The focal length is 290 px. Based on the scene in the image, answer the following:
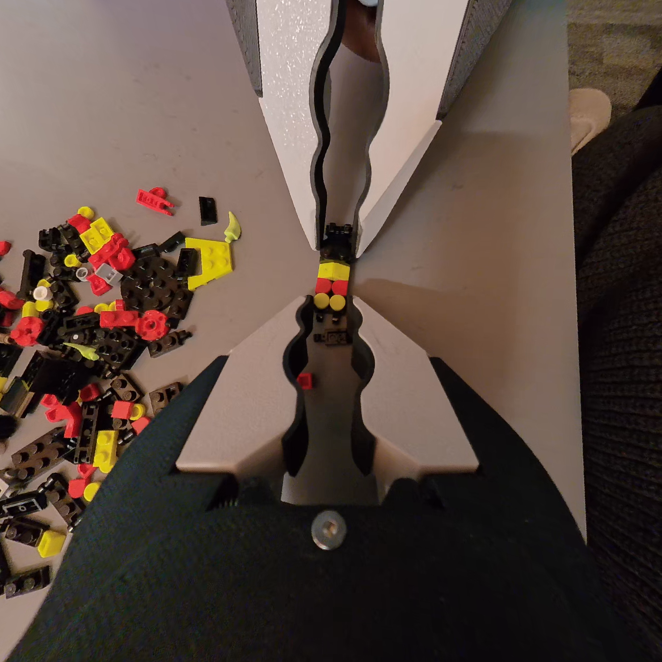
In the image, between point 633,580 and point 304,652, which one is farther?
point 633,580

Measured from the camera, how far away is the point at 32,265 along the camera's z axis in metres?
0.163

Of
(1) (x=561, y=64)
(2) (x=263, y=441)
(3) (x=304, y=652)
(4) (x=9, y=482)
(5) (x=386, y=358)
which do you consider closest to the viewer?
(3) (x=304, y=652)

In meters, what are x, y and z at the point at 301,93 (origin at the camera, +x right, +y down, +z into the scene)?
(-0.010, -0.085, 0.105)

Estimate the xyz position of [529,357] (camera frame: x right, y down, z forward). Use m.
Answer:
(0.099, 0.013, 0.143)

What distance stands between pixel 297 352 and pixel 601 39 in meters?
1.751

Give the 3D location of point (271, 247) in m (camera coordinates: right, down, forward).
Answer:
(-0.033, -0.047, 0.165)

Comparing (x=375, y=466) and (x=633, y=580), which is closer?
(x=375, y=466)

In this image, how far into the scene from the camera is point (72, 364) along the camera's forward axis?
149mm

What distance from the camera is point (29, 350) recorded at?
159mm

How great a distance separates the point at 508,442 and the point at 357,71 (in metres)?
0.228

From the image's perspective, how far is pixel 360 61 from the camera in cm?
18.9

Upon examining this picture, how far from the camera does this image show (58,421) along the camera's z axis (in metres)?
0.147

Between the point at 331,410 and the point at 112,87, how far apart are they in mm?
253

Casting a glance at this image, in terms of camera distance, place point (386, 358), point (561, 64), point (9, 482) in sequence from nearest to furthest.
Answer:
point (386, 358) → point (9, 482) → point (561, 64)

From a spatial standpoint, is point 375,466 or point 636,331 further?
point 636,331

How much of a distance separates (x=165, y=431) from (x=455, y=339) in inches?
5.13

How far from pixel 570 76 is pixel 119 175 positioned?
1532 millimetres

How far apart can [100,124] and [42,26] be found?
10.5 cm

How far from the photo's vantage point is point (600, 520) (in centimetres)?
11.9

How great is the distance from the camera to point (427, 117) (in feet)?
0.338

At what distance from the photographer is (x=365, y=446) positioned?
76 millimetres

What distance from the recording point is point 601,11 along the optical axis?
3.548 ft
